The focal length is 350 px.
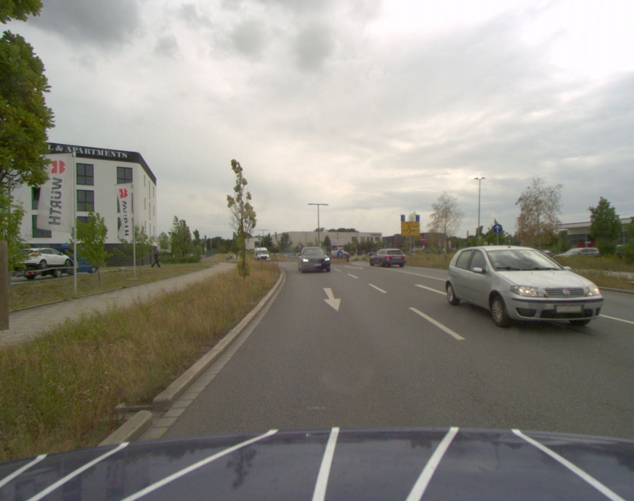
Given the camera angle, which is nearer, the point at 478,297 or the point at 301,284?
the point at 478,297

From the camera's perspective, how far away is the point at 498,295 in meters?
6.04

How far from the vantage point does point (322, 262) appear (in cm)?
2260

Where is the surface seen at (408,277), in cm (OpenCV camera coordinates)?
(481, 139, 1806)

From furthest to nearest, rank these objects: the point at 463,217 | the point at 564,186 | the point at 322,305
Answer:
the point at 463,217
the point at 564,186
the point at 322,305

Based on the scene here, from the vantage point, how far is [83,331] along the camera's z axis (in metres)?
6.70

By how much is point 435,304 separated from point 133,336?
7243 mm

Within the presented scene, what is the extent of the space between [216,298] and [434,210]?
1407 inches

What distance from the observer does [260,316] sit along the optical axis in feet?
29.6

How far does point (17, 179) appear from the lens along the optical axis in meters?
3.51

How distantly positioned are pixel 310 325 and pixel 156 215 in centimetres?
5907

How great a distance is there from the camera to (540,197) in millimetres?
25596

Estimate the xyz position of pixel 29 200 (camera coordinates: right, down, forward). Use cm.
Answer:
(-275, -48, 355)

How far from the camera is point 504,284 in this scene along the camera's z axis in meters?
6.10

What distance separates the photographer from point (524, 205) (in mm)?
26274

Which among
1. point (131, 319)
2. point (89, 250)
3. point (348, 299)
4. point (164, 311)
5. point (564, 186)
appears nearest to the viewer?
point (131, 319)

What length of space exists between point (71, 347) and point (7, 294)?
17.0 meters

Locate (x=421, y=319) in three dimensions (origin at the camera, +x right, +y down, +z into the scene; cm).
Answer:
(236, 154, 772)

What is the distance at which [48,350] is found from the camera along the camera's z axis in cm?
567

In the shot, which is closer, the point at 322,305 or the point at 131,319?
the point at 131,319

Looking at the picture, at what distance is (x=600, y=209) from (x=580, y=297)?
27.3 meters

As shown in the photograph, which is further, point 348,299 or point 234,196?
point 234,196

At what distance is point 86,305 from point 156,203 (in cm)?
5374
